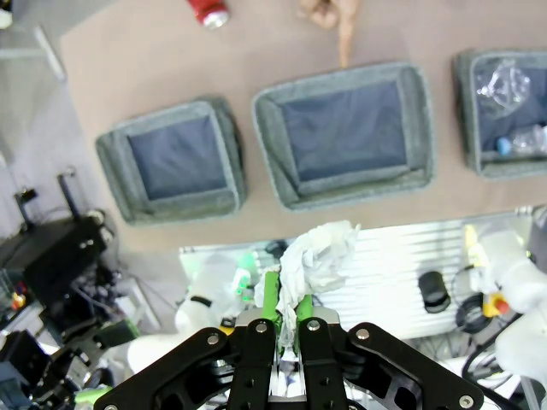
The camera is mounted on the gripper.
Prompt: Nearer to camera: the crumpled white paper ball @ (318, 255), or the point at (482, 248)?
A) the point at (482, 248) B) the crumpled white paper ball @ (318, 255)
Response: B) the crumpled white paper ball @ (318, 255)

Prompt: Determine whether the point at (43, 104) or the point at (500, 67) is closer to the camera.
A) the point at (43, 104) B) the point at (500, 67)
Response: B) the point at (500, 67)

Prompt: How far away does the point at (264, 44) sit from the point where this was shot?
A) 0.156 m B) 0.923 m C) 0.511 m D) 0.282 m
Response: C) 0.511 m

Prompt: How far from the crumpled white paper ball @ (318, 255) is the point at (482, 248)?
A) 1.264 m B) 0.778 m C) 0.479 m D) 2.054 m
Response: B) 0.778 m

Prompt: I'd like the distance from the camera to the point at (464, 361).
A) 1.768 m B) 0.813 m C) 3.843 m
Response: B) 0.813 m

Prompt: Kindly provide the distance between the point at (264, 44) and the point at (43, 104).
A) 6.842 m B) 3.639 m C) 1.935 m
Response: C) 1.935 m

